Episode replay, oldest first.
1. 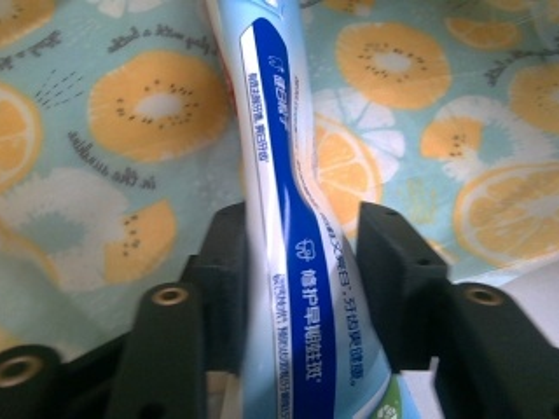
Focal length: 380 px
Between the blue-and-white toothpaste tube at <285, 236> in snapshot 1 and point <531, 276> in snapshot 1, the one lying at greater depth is point <531, 276> in snapshot 1.
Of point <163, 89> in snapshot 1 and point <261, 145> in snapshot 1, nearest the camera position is point <261, 145> in snapshot 1.
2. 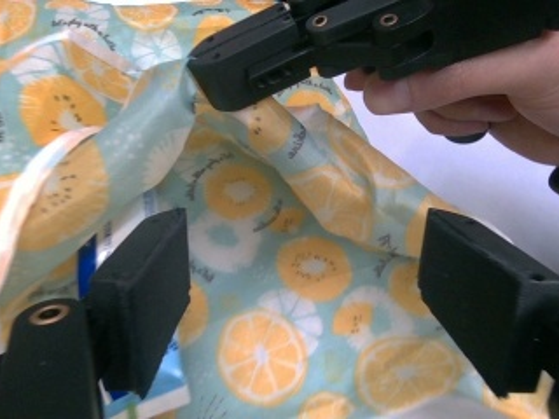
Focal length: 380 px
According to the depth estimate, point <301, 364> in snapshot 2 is 0.209 m from the camera.
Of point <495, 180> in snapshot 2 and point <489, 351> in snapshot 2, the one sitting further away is point <495, 180> in snapshot 2.
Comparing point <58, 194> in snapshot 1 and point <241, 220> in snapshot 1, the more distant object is point <58, 194> in snapshot 1.
